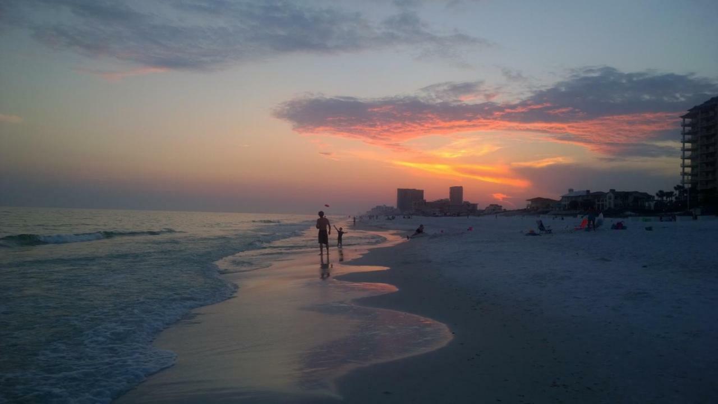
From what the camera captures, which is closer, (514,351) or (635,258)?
(514,351)

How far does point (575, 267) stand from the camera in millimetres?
10922

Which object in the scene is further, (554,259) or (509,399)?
(554,259)

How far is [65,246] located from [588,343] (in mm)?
31653

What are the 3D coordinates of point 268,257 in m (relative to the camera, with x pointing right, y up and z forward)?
(-4.70, -2.90, 20.97)

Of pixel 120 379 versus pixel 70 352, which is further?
pixel 70 352

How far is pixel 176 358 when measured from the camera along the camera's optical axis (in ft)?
19.6

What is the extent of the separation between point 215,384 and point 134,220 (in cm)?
8580

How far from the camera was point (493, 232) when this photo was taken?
31.4 meters

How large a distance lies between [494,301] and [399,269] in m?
6.80

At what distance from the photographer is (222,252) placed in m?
23.0

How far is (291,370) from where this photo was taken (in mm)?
5367

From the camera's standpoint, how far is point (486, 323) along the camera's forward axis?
7219mm

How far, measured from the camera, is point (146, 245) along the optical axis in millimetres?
27797

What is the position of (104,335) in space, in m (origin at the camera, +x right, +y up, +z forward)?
(-4.53, -2.37, 7.19)

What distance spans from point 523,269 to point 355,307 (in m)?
5.44

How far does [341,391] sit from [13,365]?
4.81m

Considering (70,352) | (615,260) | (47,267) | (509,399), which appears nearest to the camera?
(509,399)

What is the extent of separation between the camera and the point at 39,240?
3025cm

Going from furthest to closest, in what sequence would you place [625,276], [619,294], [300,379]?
1. [625,276]
2. [619,294]
3. [300,379]

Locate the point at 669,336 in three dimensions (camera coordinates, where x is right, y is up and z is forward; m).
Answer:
(4.36, -1.89, 5.67)

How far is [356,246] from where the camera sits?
94.3ft

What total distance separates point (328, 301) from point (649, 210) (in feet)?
246
